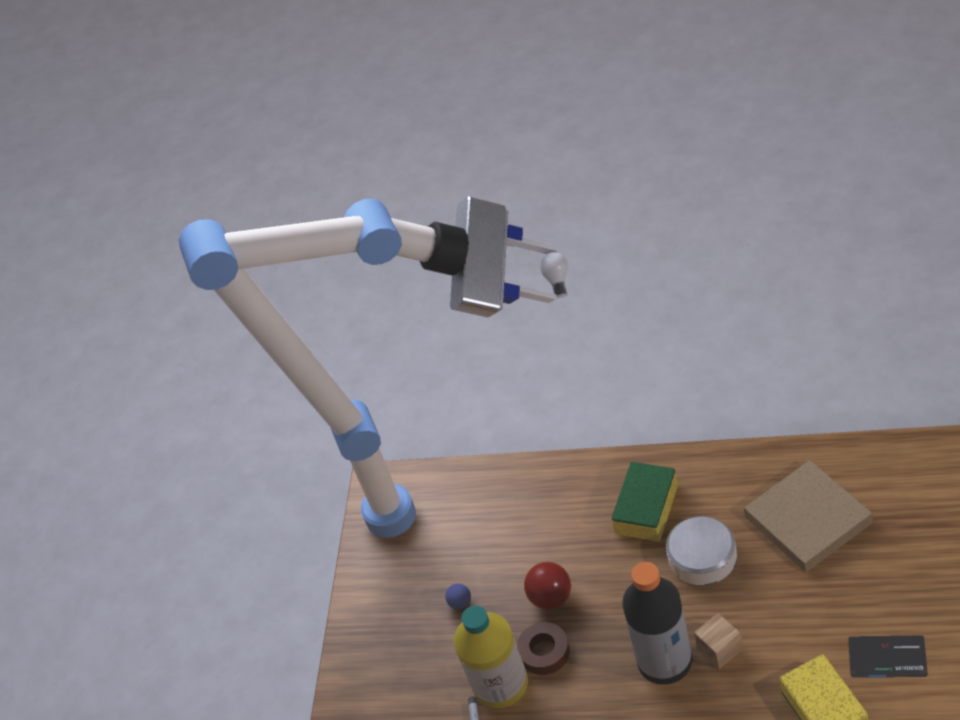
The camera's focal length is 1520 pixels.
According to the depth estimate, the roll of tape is one hundred eighty-three centimetres from the camera.
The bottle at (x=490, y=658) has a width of seven centimetres.
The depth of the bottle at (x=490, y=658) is one hundred seventy-five centimetres.
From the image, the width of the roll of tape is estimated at six centimetres.
